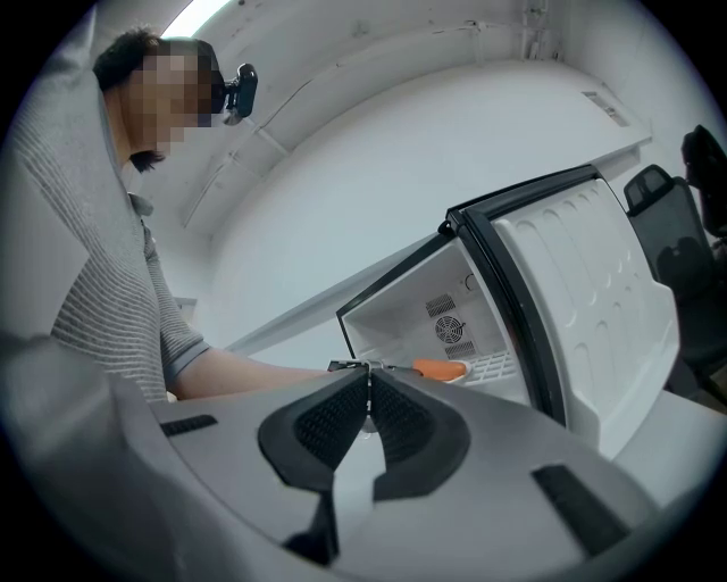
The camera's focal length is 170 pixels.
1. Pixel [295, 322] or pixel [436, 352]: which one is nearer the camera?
pixel [436, 352]
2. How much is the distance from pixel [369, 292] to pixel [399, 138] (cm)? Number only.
129.2
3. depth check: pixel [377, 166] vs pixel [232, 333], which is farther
pixel [232, 333]
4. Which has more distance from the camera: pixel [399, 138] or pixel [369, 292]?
pixel [399, 138]
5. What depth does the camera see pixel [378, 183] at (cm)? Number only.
102.4
